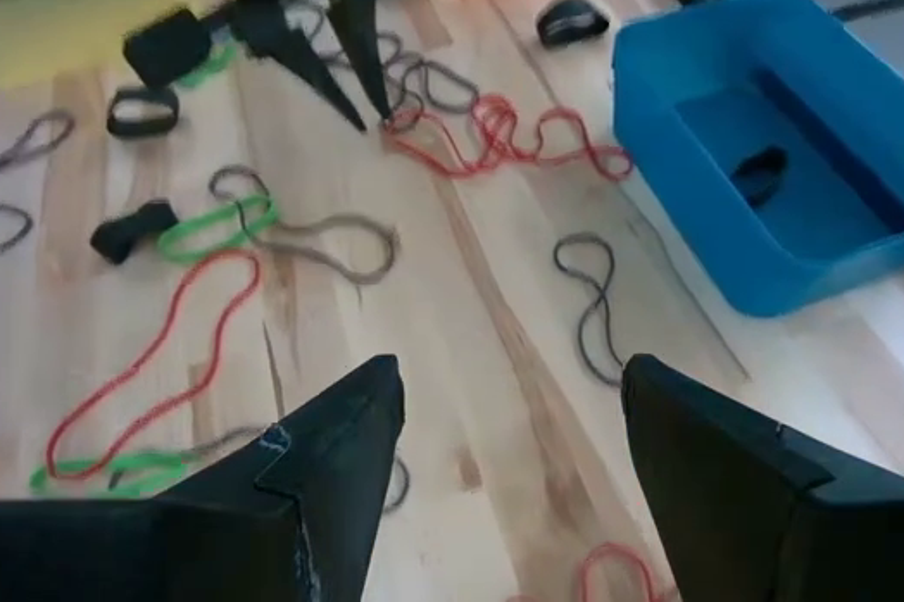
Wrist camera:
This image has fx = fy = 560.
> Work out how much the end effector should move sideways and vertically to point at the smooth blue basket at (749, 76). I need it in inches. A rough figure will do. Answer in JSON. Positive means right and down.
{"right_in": 7, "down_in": -2}
